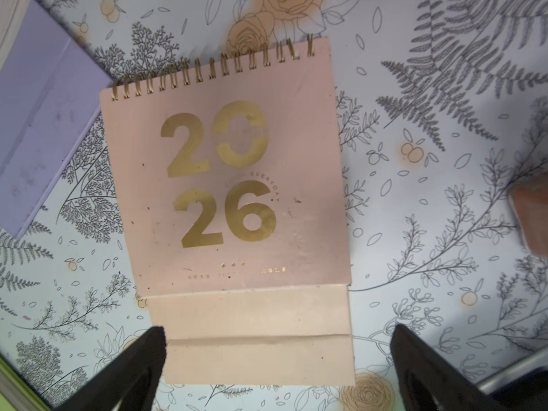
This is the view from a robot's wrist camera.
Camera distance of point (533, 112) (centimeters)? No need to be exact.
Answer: ~13 cm.
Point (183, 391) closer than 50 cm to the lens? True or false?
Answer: True.
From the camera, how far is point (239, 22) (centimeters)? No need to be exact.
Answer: ~15 cm.
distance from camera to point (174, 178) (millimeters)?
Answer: ~153 mm.
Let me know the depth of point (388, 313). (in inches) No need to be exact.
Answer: ~6 in.
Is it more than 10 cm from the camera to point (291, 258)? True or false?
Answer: True.
